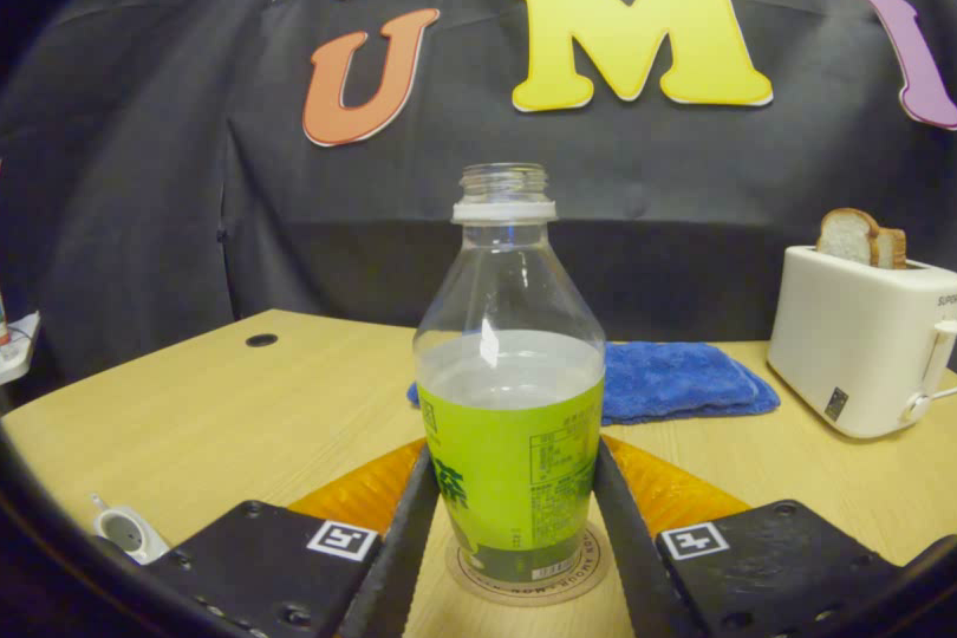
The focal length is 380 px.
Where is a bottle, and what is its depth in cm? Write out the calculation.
Pixel: (510, 332)
Opposite edges: (415, 375), (603, 375)
Span in the image = 603 - 415 = 188 px
Physical span ≈ 5.5 cm
Distance = focal length × physical span / span in the image = 380 × 5.5 / 188 = 11.1 cm
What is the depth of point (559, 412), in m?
0.097
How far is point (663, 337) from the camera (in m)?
0.479
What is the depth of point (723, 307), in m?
0.441
